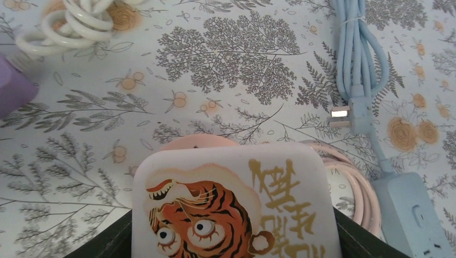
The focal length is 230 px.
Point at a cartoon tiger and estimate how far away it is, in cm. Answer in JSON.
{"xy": [205, 226], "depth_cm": 6.0}
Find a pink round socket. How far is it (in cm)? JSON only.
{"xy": [193, 141], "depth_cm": 17.9}
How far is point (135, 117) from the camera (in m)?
0.200
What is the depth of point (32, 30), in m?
0.181
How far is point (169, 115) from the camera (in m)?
0.208
